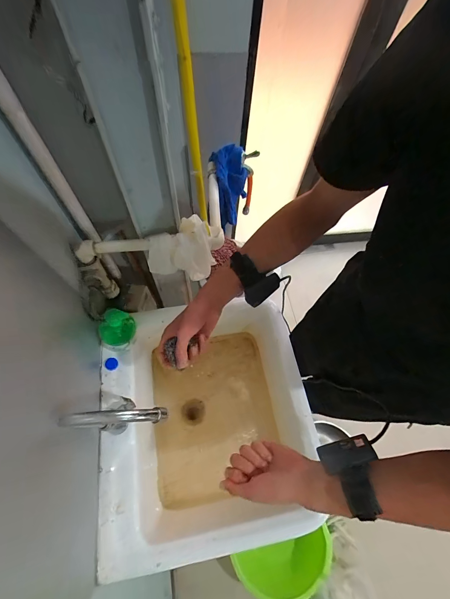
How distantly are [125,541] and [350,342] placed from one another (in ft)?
1.997

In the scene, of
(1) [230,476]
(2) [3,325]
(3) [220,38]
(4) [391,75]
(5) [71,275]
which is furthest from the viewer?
(3) [220,38]

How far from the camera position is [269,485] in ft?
1.318

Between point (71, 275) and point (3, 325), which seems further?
point (71, 275)

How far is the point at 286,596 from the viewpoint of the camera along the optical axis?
96.8cm

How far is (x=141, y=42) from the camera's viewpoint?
1.235 feet

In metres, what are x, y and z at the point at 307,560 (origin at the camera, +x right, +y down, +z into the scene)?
(0.323, 1.031, 1.047)

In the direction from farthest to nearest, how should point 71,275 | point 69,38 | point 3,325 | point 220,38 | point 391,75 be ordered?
point 220,38
point 71,275
point 3,325
point 69,38
point 391,75

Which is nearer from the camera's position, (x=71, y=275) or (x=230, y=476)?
(x=230, y=476)

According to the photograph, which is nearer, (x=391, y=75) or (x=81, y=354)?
(x=391, y=75)

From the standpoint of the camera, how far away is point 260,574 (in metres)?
1.015

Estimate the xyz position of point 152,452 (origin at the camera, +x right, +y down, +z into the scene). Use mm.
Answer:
(-194, 408, 709)

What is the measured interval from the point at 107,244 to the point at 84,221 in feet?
0.315

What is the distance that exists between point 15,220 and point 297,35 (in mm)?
965

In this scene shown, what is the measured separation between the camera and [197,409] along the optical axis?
80.4 cm

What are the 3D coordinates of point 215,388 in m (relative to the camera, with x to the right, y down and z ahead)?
(-0.031, 0.281, 0.836)

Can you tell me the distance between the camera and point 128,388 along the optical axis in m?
0.670

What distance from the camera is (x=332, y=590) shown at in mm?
1067

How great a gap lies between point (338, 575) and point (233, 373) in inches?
40.48

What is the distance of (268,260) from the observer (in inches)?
19.33

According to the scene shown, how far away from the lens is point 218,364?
0.859m

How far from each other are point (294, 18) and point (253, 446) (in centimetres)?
113.0

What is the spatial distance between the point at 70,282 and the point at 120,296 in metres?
0.193
